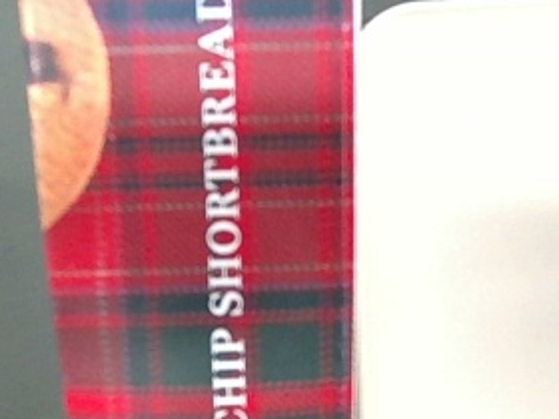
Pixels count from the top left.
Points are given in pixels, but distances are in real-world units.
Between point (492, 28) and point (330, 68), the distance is 32.0 centimeters.
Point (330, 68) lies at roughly 9.7 centimeters from the camera.
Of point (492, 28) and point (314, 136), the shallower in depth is point (314, 136).
